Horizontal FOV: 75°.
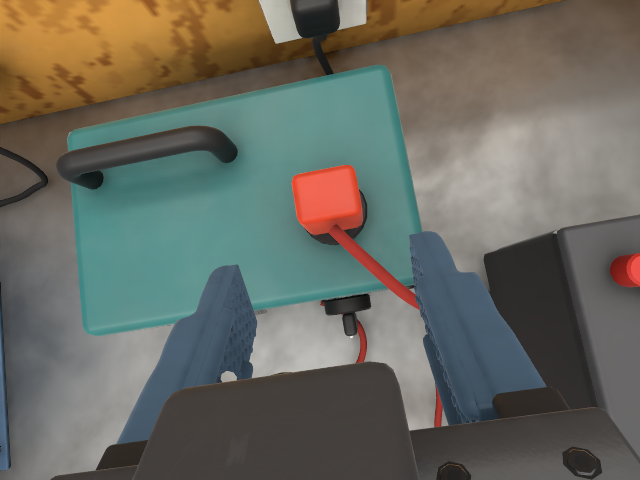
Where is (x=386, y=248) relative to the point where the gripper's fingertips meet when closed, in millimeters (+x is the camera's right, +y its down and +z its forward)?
(35, -10, 88)

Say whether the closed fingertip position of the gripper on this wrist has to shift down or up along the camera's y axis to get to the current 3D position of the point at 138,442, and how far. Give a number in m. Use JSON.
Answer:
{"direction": "down", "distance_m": 0.027}

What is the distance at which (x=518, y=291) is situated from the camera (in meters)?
0.29

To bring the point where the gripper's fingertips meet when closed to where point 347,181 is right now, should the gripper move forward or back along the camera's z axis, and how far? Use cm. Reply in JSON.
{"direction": "forward", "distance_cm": 4.3}

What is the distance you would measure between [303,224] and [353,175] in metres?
0.03

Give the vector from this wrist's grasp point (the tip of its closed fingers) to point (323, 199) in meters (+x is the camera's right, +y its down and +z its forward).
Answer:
(-0.002, -0.035, 0.043)

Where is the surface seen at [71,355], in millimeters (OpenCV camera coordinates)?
(-240, 112, 407)

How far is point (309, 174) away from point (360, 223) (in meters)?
0.04

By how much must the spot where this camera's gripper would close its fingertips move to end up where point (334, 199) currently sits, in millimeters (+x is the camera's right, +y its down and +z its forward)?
(4, -35, 43)

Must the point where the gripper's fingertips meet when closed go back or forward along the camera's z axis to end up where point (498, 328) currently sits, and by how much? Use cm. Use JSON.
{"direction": "back", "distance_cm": 5.9}

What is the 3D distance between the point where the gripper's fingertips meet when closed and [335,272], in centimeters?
9.0

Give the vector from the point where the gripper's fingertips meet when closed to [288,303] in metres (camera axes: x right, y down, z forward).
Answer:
(-0.022, 0.023, 0.096)

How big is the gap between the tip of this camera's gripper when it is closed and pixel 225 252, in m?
0.12

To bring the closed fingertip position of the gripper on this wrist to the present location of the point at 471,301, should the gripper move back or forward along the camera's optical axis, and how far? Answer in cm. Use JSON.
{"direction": "back", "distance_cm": 4.9}

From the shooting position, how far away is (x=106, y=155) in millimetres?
233

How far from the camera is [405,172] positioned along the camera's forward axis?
0.25m

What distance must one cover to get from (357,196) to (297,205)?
2.9cm

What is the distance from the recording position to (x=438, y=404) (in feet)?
1.17

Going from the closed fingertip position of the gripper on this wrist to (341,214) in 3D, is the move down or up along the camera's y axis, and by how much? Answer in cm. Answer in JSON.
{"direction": "up", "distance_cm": 2.7}

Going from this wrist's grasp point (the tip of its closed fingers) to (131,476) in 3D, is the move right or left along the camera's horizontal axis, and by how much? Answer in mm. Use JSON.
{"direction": "left", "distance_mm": 35}
